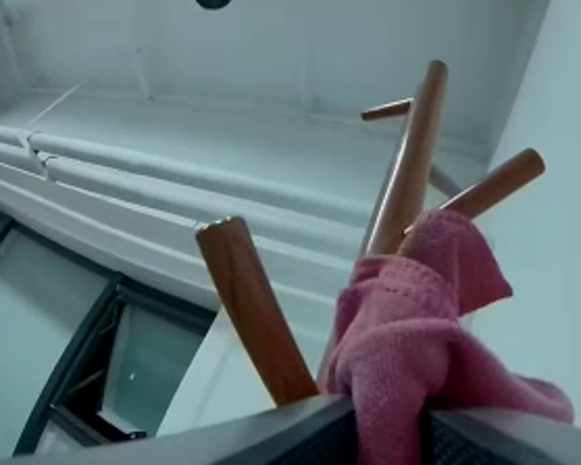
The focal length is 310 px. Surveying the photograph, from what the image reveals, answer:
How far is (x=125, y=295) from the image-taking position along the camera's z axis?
1692 mm

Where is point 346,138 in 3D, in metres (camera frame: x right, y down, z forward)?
(0.337, -0.597, 1.929)

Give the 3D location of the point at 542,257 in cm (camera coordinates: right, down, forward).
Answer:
(49.8, 5.0, 49.2)

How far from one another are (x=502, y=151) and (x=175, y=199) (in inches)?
52.57

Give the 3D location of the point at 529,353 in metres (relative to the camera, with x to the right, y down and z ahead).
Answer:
(0.437, 0.234, 0.449)

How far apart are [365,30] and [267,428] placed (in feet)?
6.58

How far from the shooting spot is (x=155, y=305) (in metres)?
1.63

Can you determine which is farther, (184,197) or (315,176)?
(315,176)

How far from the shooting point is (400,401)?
0.09 m

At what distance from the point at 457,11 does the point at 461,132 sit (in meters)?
0.75

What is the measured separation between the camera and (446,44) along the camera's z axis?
1453mm

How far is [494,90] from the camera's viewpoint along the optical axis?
4.871 ft

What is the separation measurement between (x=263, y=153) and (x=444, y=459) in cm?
195.0

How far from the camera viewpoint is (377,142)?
1881 mm

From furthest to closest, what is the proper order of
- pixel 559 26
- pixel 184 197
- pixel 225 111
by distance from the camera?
pixel 225 111 > pixel 184 197 > pixel 559 26

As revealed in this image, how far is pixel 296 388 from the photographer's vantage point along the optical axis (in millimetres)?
121

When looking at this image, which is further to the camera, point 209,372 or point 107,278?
point 107,278

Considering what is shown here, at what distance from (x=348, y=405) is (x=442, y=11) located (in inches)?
75.62

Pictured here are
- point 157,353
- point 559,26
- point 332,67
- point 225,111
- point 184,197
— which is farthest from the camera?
point 225,111

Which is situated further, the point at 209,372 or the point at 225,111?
the point at 225,111

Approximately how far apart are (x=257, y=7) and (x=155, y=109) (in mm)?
1110

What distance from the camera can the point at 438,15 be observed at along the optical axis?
1.37 meters

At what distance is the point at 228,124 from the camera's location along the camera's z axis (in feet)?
7.05
